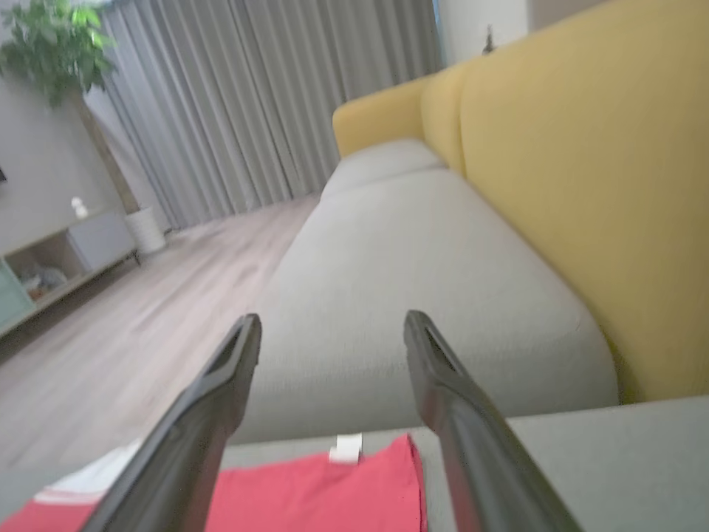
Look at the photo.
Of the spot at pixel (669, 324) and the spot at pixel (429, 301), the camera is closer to the spot at pixel (669, 324).
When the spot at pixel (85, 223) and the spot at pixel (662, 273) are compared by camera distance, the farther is the spot at pixel (85, 223).
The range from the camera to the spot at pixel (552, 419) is 12 inches.
